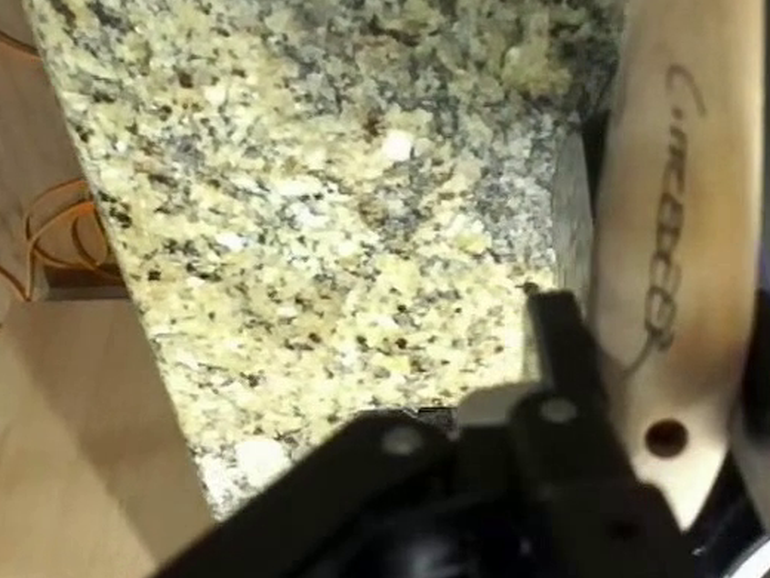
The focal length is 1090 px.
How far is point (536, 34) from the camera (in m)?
0.41
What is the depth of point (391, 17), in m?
0.40
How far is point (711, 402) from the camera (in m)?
0.15
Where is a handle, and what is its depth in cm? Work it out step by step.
Pixel: (677, 202)
Endpoints: (614, 120), (762, 131)
Span in the image = sqrt((762 - 614)^2 + (131 - 120)^2) = 148 px
Real span: about 2.0 cm
Depth = focal length * real span / span in the image = 1090 * 2.0 / 148 = 14.7 cm
